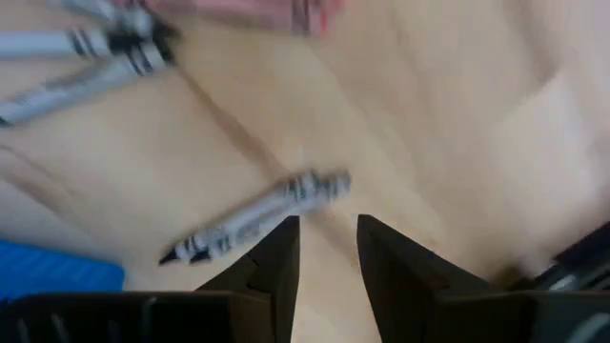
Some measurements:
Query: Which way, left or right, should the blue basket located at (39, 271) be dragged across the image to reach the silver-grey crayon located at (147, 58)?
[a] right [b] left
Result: a
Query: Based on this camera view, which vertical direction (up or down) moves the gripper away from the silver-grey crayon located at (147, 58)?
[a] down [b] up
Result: a
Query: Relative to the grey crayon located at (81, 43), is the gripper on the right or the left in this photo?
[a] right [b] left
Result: a
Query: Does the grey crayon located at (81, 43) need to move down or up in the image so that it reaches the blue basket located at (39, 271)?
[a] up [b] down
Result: b
